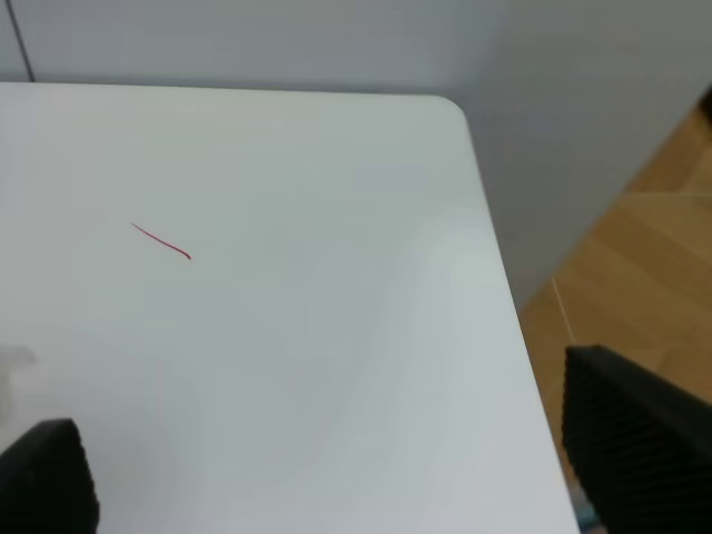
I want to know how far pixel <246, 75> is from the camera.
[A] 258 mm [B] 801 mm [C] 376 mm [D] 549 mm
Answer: D
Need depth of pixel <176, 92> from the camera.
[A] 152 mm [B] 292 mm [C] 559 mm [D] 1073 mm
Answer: C
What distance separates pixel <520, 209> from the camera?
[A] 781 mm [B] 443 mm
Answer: A
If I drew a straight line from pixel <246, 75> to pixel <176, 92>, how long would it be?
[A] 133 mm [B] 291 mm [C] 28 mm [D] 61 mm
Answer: D
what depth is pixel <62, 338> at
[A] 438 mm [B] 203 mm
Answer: A
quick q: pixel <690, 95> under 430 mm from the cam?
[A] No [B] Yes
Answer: A
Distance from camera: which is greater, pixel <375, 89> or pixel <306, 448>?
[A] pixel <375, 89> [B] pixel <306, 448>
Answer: A
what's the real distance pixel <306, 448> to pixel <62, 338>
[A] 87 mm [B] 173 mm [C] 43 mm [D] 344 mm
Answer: B
